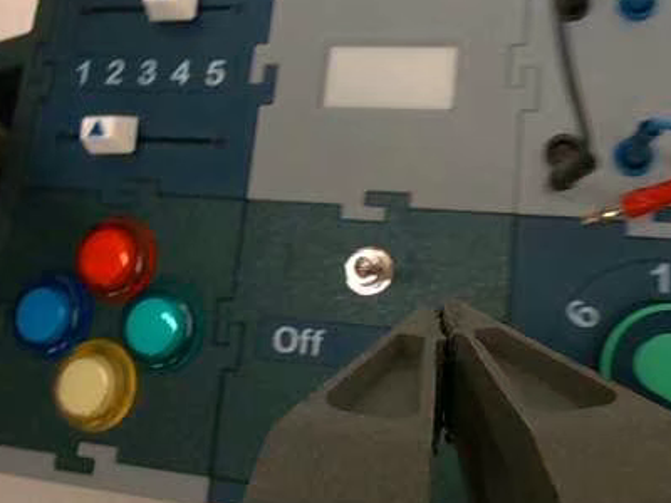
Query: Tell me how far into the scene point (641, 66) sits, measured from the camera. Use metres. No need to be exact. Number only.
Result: 0.23
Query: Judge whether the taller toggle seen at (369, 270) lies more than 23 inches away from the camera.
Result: no
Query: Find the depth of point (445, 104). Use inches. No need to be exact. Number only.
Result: 10
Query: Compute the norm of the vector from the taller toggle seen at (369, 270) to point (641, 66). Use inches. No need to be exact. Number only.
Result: 5
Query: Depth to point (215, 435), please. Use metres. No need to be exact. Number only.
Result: 0.26
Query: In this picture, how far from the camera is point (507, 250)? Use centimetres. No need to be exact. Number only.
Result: 24
